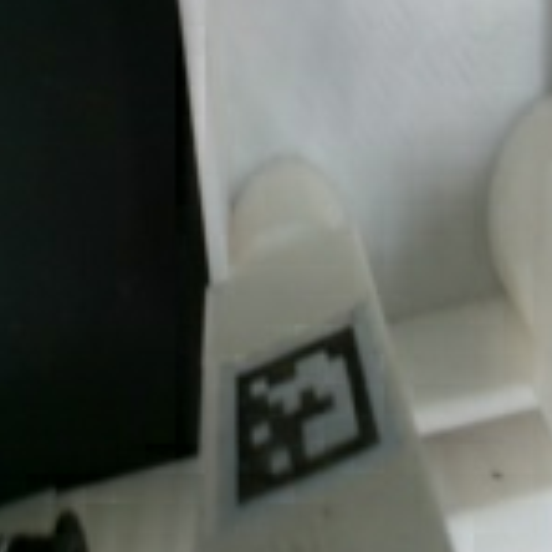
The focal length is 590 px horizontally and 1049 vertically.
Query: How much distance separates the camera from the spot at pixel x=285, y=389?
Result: 8.8 centimeters
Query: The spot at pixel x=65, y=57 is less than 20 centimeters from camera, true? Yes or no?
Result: yes
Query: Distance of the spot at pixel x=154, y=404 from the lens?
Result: 15.7 centimeters
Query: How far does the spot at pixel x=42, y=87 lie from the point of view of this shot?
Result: 13.7 centimeters
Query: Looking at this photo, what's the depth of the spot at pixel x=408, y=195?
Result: 14.6 centimeters
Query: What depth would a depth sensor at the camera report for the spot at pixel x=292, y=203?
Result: 12.7 centimeters
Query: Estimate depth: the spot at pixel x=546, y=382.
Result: 12.9 centimeters
